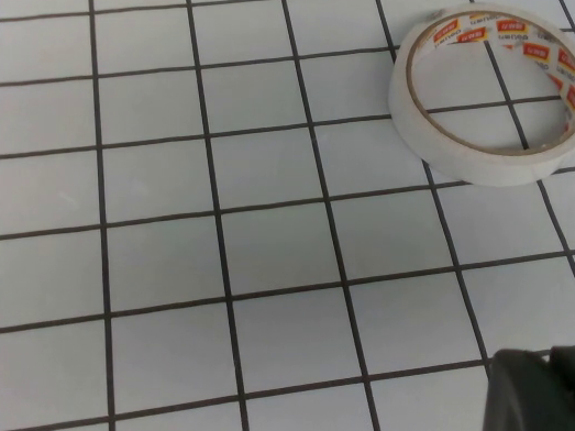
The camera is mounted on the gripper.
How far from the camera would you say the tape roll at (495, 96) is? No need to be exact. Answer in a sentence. The image puts the tape roll at (495, 96) at a depth of 35 centimetres.
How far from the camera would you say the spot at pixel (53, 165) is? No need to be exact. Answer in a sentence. The image puts the spot at pixel (53, 165) at a depth of 32 centimetres.
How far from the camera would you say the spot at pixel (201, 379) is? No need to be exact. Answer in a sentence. The image puts the spot at pixel (201, 379) at a depth of 27 centimetres.
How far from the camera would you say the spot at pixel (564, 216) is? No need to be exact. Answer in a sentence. The image puts the spot at pixel (564, 216) at a depth of 32 centimetres.
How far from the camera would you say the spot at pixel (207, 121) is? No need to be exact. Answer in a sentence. The image puts the spot at pixel (207, 121) at a depth of 34 centimetres.
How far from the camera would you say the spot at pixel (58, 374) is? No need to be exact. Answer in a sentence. The image puts the spot at pixel (58, 374) at a depth of 27 centimetres.
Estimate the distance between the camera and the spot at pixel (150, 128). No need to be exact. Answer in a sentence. Along the camera's viewing axis, the spot at pixel (150, 128) is 33 centimetres out.
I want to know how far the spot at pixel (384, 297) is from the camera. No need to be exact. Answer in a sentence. The distance between the camera and the spot at pixel (384, 297) comes out to 29 centimetres.
